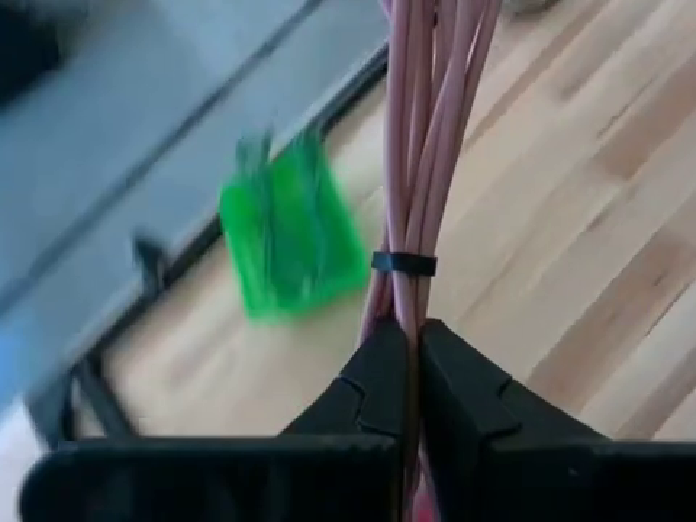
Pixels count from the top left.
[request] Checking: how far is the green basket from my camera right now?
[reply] 44.2 cm
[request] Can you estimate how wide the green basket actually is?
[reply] 11.6 cm
